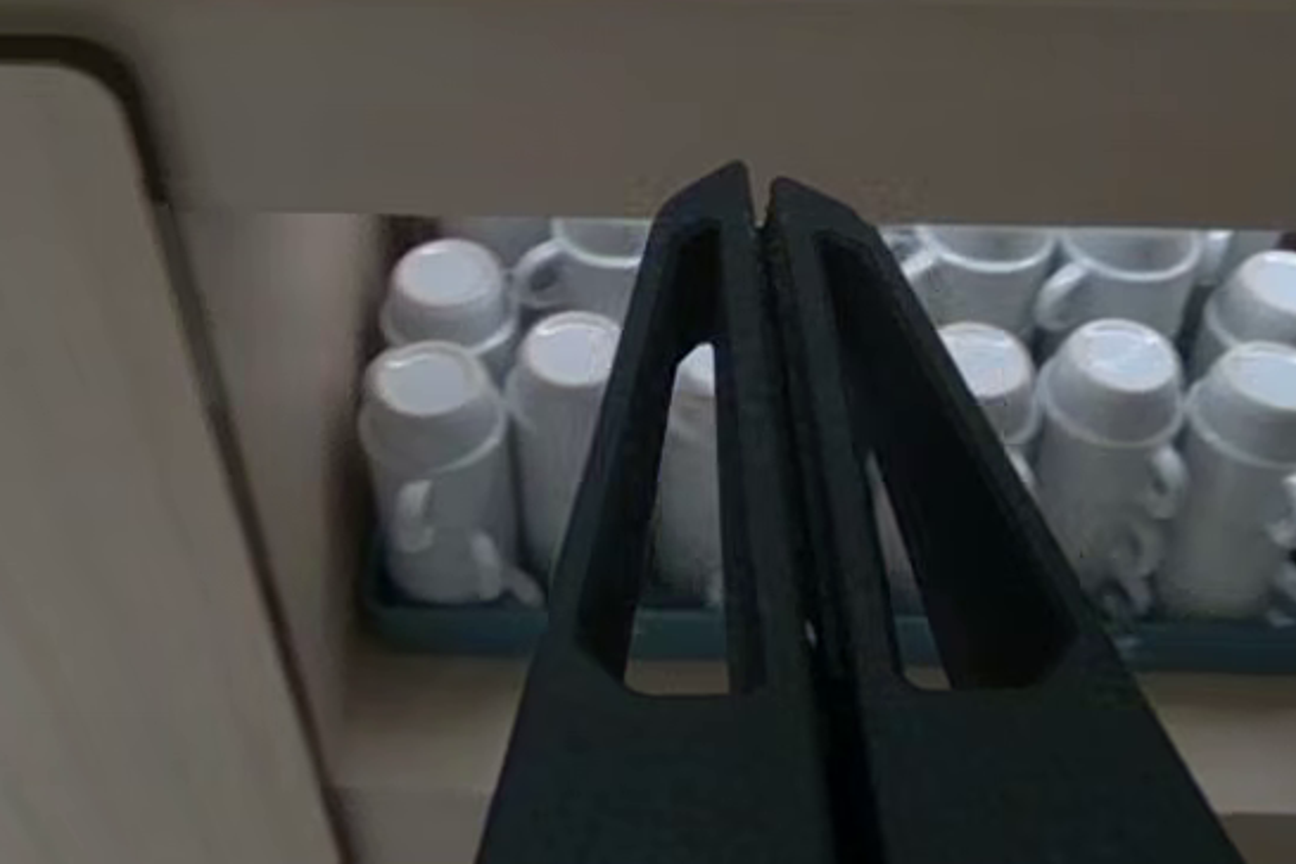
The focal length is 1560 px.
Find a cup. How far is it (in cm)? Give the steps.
Location: (566, 352)
Endpoints: (520, 523), (575, 312)
Apparent span = √((575 - 520)² + (523 - 312)²) = 218 px
Real span ≈ 11.8 cm
Depth = focal length · real span / apparent span = 1560 · 11.8 / 218 = 84.4 cm
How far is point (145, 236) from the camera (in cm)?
51.6
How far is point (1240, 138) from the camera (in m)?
0.485
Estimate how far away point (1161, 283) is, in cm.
80.9
